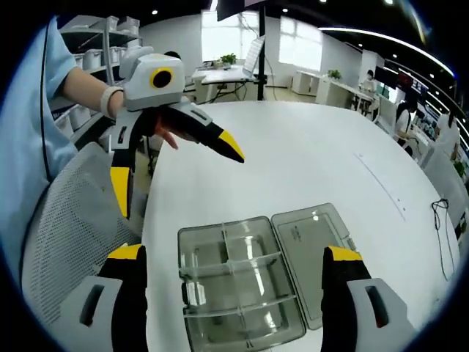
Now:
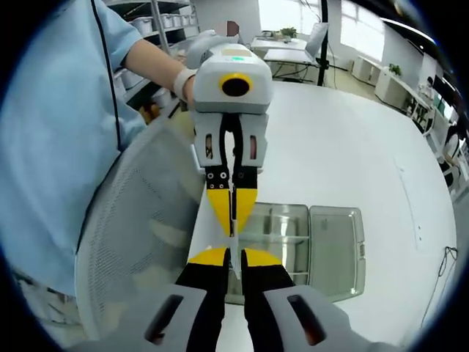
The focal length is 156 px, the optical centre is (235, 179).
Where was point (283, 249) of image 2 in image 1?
[257, 276]
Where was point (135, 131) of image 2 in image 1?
[65, 160]
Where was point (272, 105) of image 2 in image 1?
hidden
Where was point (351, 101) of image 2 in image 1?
[293, 108]
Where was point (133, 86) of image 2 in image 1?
[81, 126]
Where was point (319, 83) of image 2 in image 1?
[259, 99]
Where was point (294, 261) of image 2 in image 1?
[273, 286]
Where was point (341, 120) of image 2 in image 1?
[285, 126]
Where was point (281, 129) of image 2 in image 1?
hidden
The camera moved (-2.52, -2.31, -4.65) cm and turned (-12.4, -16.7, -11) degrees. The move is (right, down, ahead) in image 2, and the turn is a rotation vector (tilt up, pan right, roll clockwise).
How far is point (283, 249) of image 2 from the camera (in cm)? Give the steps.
In image 1: (257, 276)
Lens distortion: too large to triangulate
Depth: about 23.3 cm
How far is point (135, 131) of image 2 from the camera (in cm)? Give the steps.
In image 1: (65, 160)
Lens distortion: too large to triangulate
Depth: about 22.2 cm
